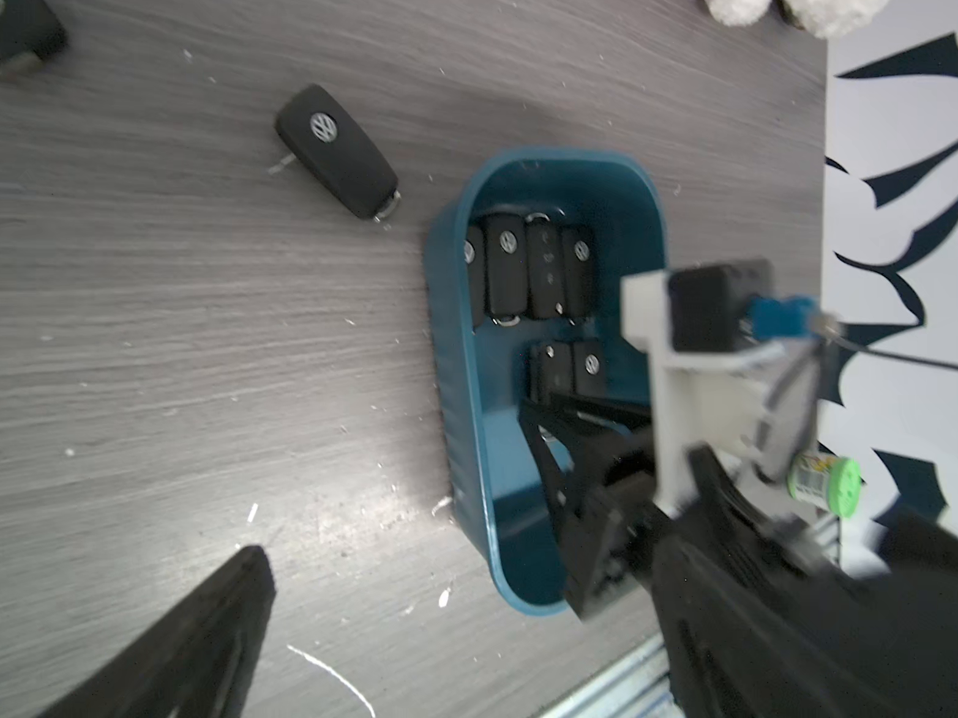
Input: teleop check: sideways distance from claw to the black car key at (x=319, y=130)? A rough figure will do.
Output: 69 mm left.
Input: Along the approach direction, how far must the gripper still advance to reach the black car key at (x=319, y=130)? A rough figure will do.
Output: 166 mm along the approach axis.
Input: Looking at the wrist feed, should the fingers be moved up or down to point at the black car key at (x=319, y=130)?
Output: Up, toward the black car key at (x=319, y=130).
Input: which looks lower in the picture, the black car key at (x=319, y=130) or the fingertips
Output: The fingertips are lower in the picture.
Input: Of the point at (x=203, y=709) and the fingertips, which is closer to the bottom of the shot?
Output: The point at (x=203, y=709) is closer to the bottom edge than the fingertips.
